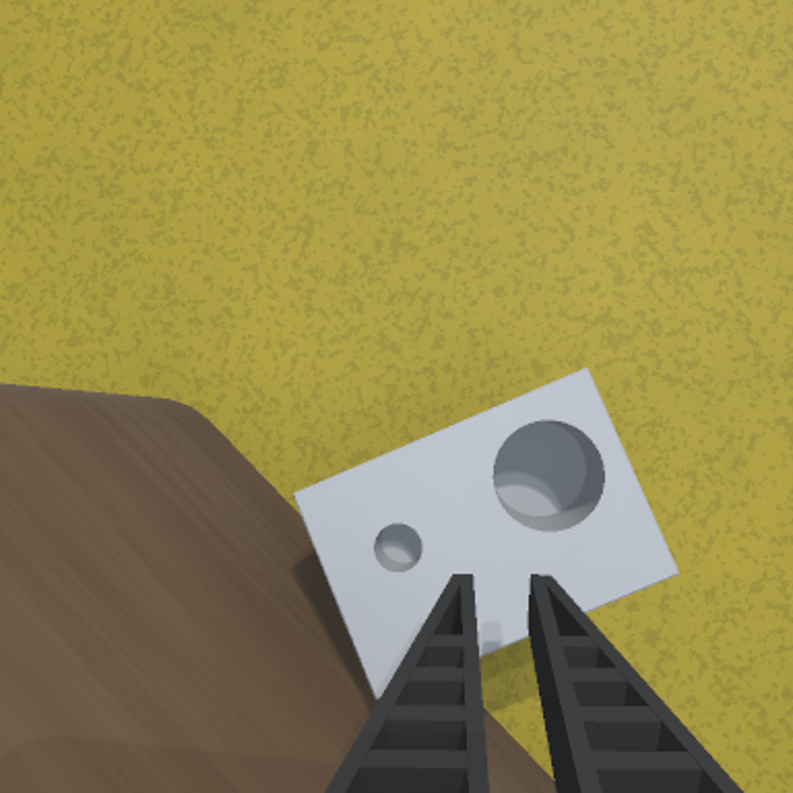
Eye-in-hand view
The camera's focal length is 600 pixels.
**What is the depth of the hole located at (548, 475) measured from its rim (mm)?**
22 millimeters

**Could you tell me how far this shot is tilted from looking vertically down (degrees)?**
8 degrees

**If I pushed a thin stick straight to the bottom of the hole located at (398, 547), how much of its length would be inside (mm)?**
9 millimeters

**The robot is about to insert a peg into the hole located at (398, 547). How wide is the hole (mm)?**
11 millimeters

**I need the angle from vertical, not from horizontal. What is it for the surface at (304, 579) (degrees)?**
0 degrees

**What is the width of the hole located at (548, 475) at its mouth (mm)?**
24 millimeters

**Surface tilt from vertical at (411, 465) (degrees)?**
90 degrees

